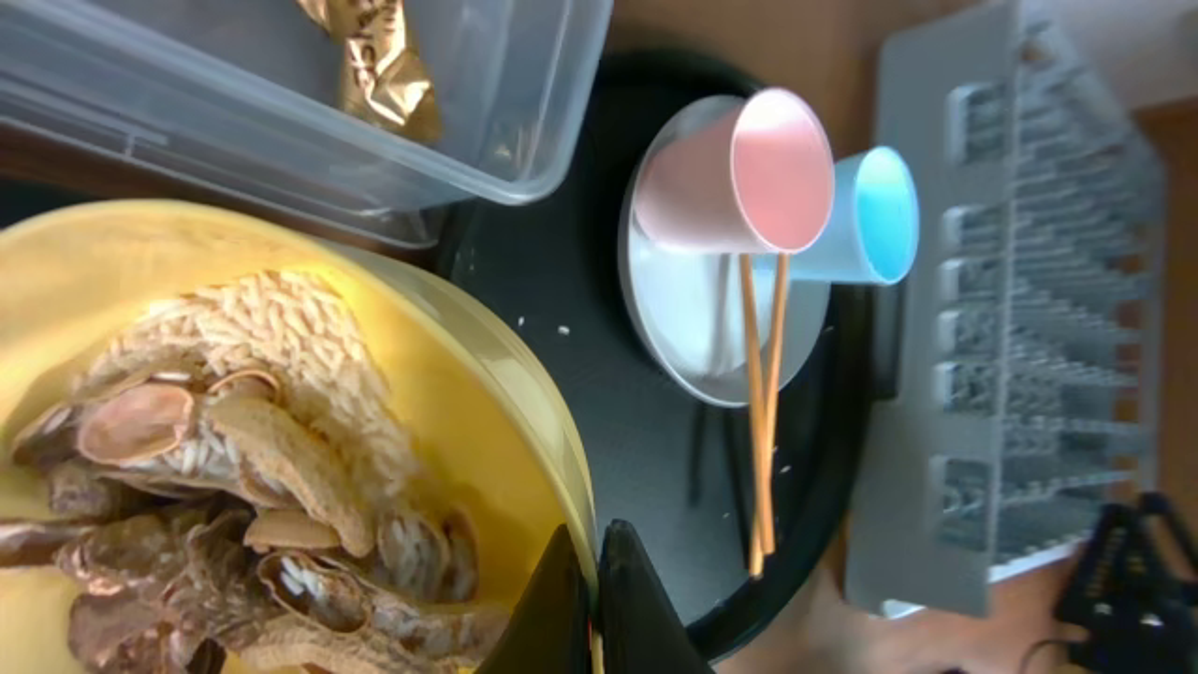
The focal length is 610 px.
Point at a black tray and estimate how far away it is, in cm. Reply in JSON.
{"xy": [530, 253], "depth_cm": 30.5}
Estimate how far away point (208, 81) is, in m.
0.138
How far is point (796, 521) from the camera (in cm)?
44.2
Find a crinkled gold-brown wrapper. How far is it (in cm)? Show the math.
Pixel: (388, 96)
Opposite edges: (343, 79), (417, 51)
Apparent size = √((417 - 343)² + (79 - 51)²) = 79 px
Physical size ≈ 3.0 cm
Depth = focal length × physical size / apparent size = 610 × 3.0 / 79 = 23.2 cm
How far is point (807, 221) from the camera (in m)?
0.306
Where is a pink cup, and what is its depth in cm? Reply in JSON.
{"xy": [734, 193], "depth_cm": 26.8}
